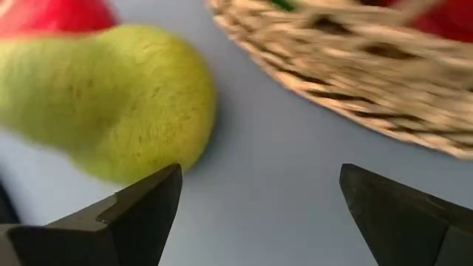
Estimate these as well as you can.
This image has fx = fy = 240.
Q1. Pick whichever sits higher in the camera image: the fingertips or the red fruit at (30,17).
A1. the red fruit at (30,17)

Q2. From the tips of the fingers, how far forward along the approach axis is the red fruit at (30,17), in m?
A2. 0.042

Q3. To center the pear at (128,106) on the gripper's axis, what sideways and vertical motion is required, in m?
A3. left: 0.059, up: 0.031

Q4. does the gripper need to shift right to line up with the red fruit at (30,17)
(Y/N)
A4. N

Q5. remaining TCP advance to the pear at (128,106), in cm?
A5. 0.8

